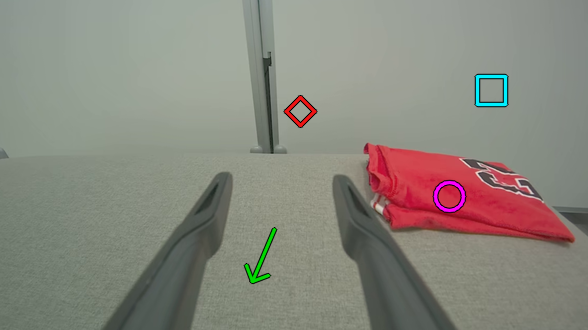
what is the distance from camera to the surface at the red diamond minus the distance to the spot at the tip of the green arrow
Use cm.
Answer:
47
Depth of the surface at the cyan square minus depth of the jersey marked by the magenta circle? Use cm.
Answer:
32
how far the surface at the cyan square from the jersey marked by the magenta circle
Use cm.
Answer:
49
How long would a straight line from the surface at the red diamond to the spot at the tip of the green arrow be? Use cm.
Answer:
53
